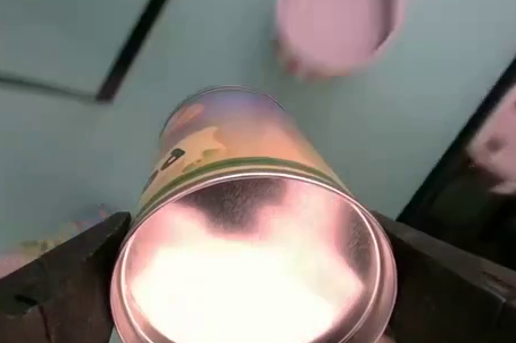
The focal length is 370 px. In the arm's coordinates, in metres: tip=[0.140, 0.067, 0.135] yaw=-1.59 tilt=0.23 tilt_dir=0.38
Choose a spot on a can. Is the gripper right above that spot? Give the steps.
Can: pixel (251, 256)
Where the gripper would land: (256, 232)
Gap right in the image ≈ -0.001 m
Gap up in the image ≈ 0.004 m
Image right, in the arm's axes = (cos(yaw), sin(yaw)) = (cos(-1.59), sin(-1.59)) = (-0.019, -1.000)
Image up, in the arm's axes = (-sin(yaw), cos(yaw)) = (1.000, -0.019)
Move = gap right × image right + gap up × image up = -0.001 × (-0.019, -1.000) + 0.004 × (1.000, -0.019) = (0.004, 0.001) m
Target = tip + move = (0.140, 0.067) + (0.004, 0.001) = (0.144, 0.068) m
Distance to move = √(0.004² + 0.001²) = 0.004 m
Lined up (within 0.02 m)? 0.004 < 0.02, so yes
